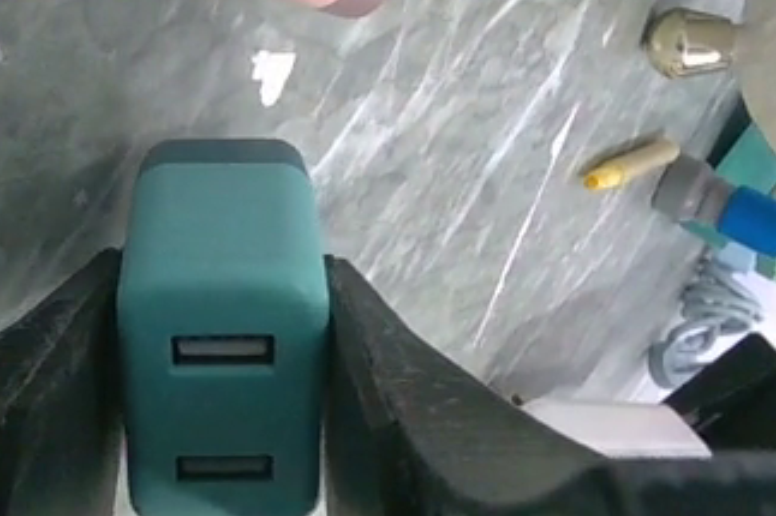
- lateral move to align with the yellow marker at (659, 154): right: 16.8 cm
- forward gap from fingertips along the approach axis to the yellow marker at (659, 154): 18.6 cm
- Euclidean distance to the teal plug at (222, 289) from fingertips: 3.5 cm
